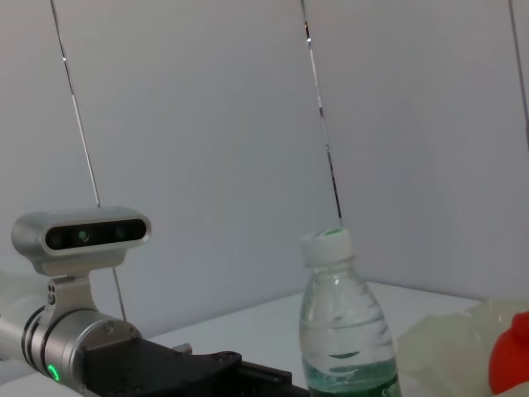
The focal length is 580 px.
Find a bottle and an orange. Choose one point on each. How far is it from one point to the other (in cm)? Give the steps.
Bottle: at (352, 368), depth: about 36.1 cm
Orange: at (512, 352), depth: about 45.4 cm
Gap across the image: about 14.3 cm
Depth gap = 45.4 - 36.1 = 9.3 cm
Straight-line distance = sqrt(gap across the image^2 + depth gap^2) = sqrt(14.3^2 + 9.3^2) = 17.1 cm
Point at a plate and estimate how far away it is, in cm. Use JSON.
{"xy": [452, 368], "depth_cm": 50.7}
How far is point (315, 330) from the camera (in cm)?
37.3
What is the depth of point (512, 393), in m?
0.387
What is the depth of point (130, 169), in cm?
89.9
